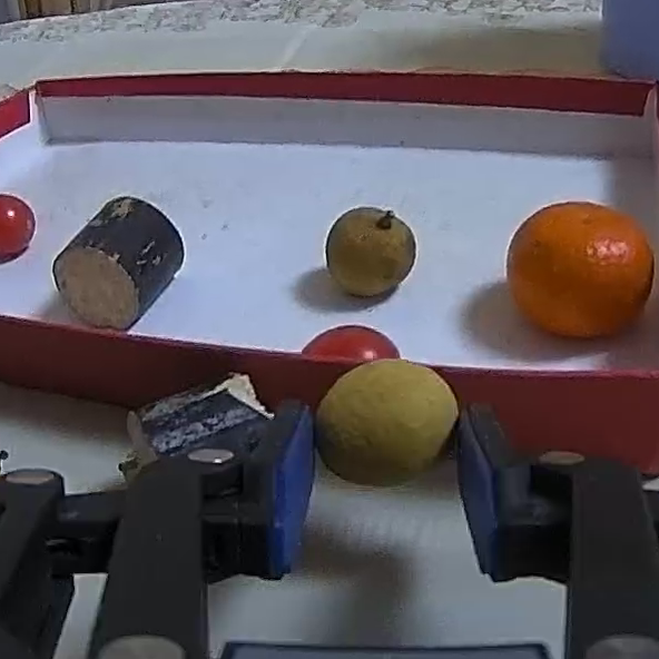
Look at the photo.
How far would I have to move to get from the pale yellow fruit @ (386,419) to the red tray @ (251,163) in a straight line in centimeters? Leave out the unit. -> 25.1
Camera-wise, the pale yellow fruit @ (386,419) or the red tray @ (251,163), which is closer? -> pale yellow fruit
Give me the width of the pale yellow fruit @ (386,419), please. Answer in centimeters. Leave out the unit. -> 2.2
